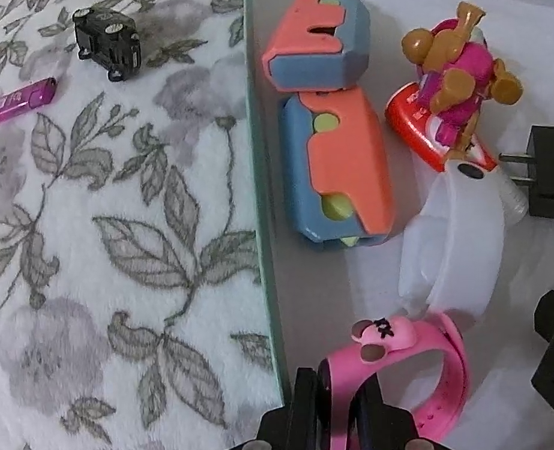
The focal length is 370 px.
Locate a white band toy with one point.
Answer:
(460, 245)

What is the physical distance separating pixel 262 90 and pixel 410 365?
131 mm

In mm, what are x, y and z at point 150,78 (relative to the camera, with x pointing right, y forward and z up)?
(-73, 188, 84)

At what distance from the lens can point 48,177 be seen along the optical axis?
17.8 cm

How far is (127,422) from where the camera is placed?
5.38 inches

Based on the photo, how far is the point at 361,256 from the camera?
145mm

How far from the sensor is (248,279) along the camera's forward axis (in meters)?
0.15

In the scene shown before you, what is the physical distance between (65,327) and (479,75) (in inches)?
8.06

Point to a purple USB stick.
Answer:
[13, 103]

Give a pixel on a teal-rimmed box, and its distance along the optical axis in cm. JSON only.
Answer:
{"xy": [261, 171], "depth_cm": 13.9}

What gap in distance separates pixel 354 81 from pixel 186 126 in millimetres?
83

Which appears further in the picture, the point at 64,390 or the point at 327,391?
the point at 64,390

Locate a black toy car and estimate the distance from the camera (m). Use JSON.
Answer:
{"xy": [105, 33], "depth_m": 0.166}

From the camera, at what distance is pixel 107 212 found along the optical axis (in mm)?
166

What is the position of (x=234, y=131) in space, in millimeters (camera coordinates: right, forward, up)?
(-21, 171, 45)

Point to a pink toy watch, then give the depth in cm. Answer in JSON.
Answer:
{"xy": [411, 370], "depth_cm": 12.8}

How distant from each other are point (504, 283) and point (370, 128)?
8.7 cm

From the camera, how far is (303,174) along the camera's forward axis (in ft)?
0.45

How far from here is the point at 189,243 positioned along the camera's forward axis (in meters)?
0.16

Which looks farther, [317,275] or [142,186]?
[142,186]

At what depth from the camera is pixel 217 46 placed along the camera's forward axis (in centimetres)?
19.0
